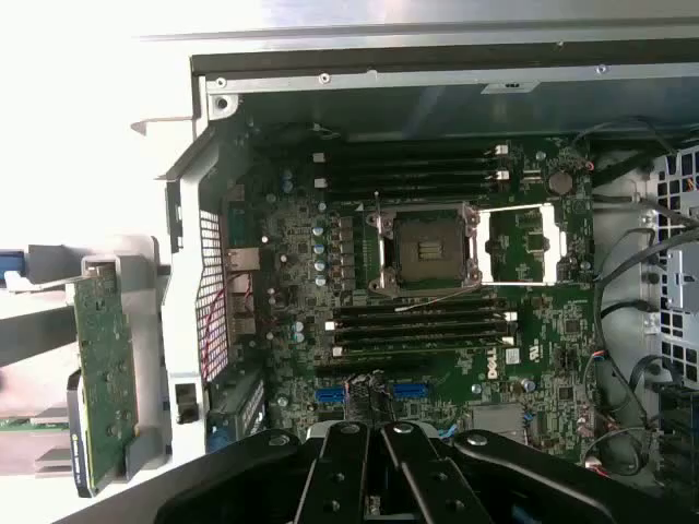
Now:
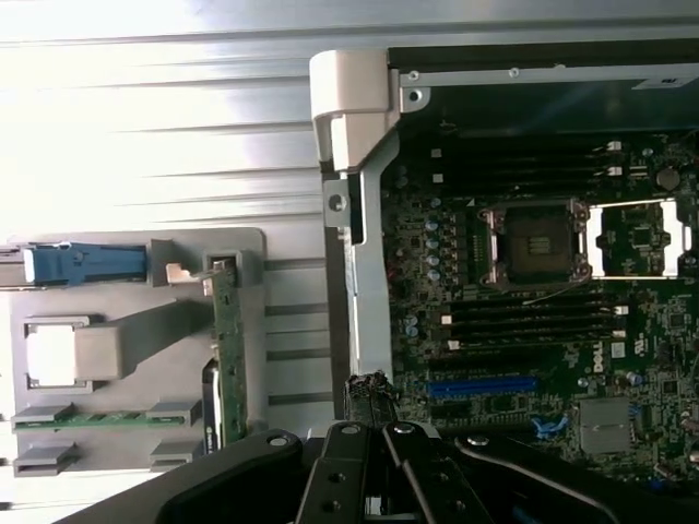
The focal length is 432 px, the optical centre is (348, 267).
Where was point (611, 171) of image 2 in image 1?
[498, 176]
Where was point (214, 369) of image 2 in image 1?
[80, 376]
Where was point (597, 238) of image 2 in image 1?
[487, 243]
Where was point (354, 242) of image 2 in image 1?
[174, 251]
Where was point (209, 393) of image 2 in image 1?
[74, 400]
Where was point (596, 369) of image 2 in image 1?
[491, 375]
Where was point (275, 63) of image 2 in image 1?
hidden
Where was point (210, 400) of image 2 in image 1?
[75, 407]
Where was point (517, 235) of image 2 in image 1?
[407, 240]
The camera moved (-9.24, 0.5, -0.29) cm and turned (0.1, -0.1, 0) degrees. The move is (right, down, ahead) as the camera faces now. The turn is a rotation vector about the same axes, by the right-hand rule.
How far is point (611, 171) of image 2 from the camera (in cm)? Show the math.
In image 1: (498, 176)
Lens distortion: small
With the camera's turn undone = (498, 176) rotated by (-0.1, 0.1, 0) degrees = (499, 177)
Disparity in x = 499 − 611 = -112 px
Pixels from centre = 499 − 348 = 151 px
Depth = (focal length × move right − pixels from centre × move ahead) ÷ disparity = (432 × (-9.24) − 151 × (-0.29)) ÷ (-112) = (-3991.68 − (-43.79)) ÷ (-112) = -3947.89 ÷ (-112) = 35.2 cm
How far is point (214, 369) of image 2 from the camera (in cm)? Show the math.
In image 1: (80, 376)
Lens distortion: small
With the camera's turn undone = (80, 376) rotated by (-0.1, 0.1, 0) degrees = (81, 377)
Disparity in x = 81 − 214 = -133 px
Pixels from centre = 81 − 348 = -267 px
Depth = (focal length × move right − pixels from centre × move ahead) ÷ disparity = (432 × (-9.24) − (-267) × (-0.29)) ÷ (-133) = (-3991.68 − 77.43) ÷ (-133) = -4069.11 ÷ (-133) = 30.6 cm
